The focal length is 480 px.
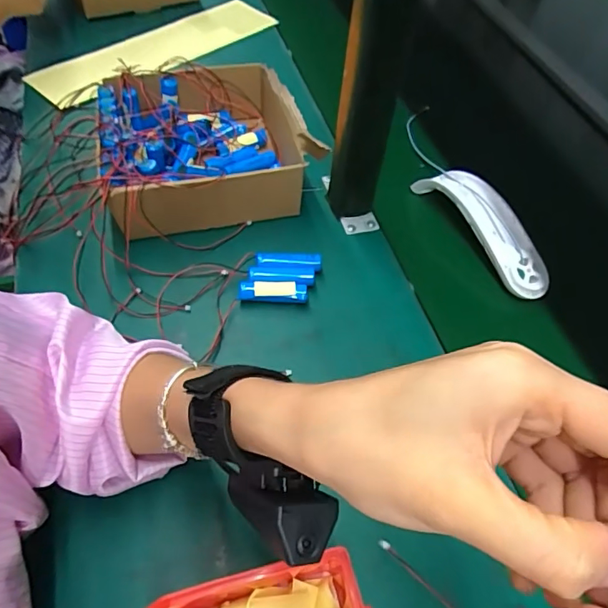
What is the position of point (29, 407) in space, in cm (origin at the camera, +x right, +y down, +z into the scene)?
(-15.3, 5.8, 26.6)

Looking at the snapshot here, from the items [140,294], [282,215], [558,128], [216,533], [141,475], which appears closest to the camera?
[141,475]

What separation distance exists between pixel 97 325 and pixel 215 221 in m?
0.219

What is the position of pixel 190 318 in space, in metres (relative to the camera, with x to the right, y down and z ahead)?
(-0.114, 0.014, 0.483)

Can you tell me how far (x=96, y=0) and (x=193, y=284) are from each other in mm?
545

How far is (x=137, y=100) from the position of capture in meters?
0.581

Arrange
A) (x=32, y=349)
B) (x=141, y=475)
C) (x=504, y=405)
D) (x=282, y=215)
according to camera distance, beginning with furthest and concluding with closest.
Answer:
(x=282, y=215) > (x=141, y=475) > (x=32, y=349) > (x=504, y=405)

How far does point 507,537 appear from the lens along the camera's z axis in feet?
0.434

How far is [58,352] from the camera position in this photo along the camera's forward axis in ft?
0.971

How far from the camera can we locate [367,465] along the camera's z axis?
0.509 ft

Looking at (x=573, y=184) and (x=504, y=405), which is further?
(x=573, y=184)

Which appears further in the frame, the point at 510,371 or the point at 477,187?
the point at 477,187

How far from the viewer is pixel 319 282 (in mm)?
511

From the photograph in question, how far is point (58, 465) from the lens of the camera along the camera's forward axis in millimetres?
302

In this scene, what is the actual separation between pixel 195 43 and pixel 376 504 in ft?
2.650

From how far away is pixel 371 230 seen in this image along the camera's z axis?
0.561 metres

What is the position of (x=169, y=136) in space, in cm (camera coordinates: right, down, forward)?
(-14.9, -18.5, 54.2)

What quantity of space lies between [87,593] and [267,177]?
1.290 ft

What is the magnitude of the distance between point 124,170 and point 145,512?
318 mm

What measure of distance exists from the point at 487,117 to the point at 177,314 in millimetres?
1350

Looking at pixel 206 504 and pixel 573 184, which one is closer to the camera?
pixel 206 504

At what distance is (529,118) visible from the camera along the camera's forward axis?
145.8cm

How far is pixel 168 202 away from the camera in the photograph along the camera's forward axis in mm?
484
